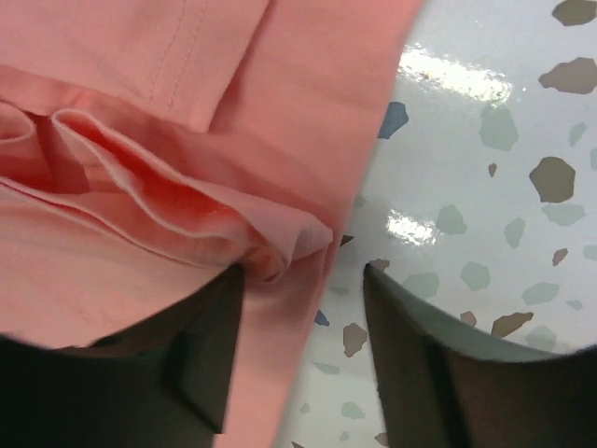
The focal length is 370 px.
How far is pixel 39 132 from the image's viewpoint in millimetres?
133

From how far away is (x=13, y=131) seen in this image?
0.13m

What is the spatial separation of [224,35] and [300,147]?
4.5 centimetres

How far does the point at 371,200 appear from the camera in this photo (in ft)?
0.49

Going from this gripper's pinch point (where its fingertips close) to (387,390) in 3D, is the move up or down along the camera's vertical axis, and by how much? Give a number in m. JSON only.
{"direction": "down", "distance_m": 0.028}

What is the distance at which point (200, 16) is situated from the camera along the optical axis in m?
0.12

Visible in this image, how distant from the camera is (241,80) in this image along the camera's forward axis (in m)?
0.13

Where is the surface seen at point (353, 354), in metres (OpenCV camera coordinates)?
(0.024, 0.062, 0.184)

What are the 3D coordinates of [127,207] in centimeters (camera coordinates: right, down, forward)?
(-6.6, -0.8, 13.5)

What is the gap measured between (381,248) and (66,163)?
13.0 centimetres

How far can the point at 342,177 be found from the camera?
5.57 inches

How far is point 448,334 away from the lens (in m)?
0.08

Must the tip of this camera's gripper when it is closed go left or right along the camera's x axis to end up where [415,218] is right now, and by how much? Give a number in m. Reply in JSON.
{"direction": "right", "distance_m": 0.047}

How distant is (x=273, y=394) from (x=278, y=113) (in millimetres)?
132

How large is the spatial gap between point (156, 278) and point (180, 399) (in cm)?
8.6

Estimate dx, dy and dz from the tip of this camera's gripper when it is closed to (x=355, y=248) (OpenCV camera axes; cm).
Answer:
(2.3, -1.0, 1.0)

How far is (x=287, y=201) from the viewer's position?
5.64 inches

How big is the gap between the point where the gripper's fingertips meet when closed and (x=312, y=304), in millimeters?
21

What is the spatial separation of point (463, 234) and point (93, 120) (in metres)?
0.15

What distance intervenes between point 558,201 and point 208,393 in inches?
5.82

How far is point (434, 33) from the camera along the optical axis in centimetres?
12.4

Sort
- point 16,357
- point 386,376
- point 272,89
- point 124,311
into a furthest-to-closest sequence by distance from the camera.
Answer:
point 124,311, point 272,89, point 386,376, point 16,357

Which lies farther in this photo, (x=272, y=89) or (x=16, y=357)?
(x=272, y=89)

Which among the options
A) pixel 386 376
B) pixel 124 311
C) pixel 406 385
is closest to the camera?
pixel 406 385

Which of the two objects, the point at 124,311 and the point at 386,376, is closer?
the point at 386,376

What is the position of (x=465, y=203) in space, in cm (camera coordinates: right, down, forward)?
(6.5, -1.1, 14.9)

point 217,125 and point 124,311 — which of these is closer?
point 217,125
